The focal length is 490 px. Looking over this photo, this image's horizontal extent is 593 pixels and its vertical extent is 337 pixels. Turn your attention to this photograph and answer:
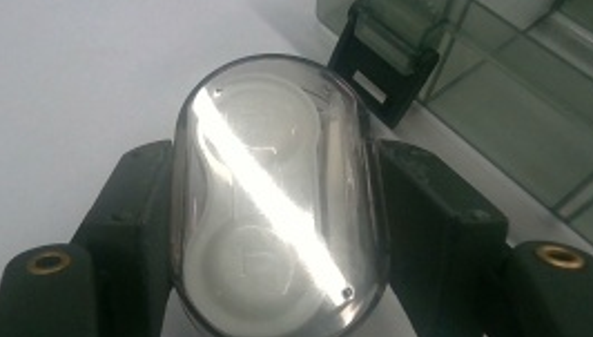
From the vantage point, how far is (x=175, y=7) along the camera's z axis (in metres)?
0.166

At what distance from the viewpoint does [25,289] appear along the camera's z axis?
5.9 cm

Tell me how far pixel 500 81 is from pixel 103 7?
0.421ft

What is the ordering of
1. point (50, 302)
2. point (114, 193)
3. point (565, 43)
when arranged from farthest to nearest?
1. point (565, 43)
2. point (114, 193)
3. point (50, 302)

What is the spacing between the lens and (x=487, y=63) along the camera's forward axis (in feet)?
0.381

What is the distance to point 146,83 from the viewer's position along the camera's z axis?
149 mm

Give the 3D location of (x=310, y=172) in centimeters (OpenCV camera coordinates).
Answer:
(0.2, 0.1, 8.8)

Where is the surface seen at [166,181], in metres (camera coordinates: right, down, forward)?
(-0.024, 0.002, 0.087)

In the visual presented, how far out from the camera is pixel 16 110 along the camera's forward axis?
141 millimetres

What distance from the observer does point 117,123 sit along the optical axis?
14.0 centimetres

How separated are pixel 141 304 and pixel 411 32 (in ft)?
0.293

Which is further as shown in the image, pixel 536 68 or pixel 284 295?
pixel 536 68

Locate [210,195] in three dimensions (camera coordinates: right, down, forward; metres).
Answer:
(-0.016, 0.005, 0.087)

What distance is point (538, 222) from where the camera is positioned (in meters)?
0.131

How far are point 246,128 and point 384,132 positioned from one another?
0.063 metres

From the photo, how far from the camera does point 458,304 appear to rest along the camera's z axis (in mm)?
79

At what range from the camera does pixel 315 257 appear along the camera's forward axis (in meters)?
0.083

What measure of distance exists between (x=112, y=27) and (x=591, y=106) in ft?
0.452

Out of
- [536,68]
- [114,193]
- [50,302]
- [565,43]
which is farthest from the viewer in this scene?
[565,43]

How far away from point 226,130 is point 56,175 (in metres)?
0.068

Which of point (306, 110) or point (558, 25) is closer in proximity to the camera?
point (306, 110)

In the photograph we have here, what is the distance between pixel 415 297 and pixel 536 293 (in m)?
0.024

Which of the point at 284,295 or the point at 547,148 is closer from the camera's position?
the point at 284,295
